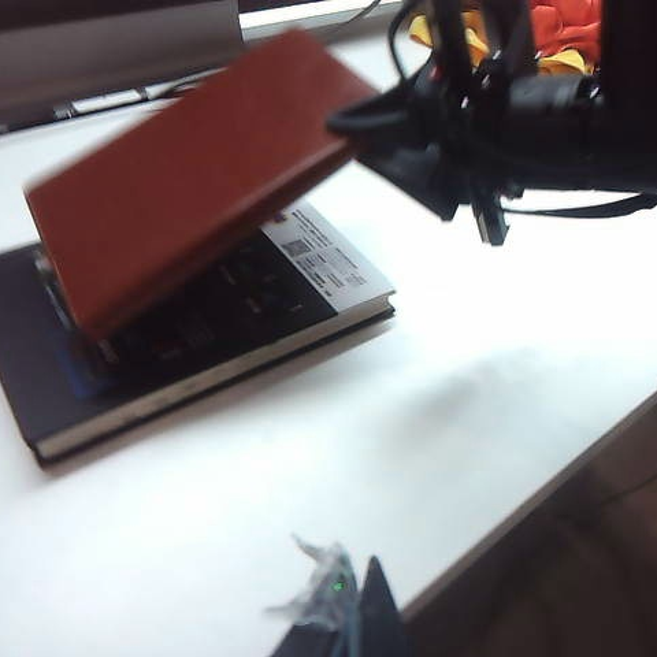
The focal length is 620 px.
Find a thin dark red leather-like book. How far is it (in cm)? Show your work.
Location: (147, 211)
Endpoints: (56, 270), (352, 73)
Apparent size = sqrt((352 - 56)^2 + (270 - 73)^2) = 356 px
Actual size ≈ 21.7 cm
Depth = focal length * actual size / apparent size = 620 * 21.7 / 356 = 37.8 cm
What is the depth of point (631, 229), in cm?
57.6
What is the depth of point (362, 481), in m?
0.359
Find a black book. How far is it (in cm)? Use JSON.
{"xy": [296, 286], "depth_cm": 43.7}
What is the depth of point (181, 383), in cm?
37.3
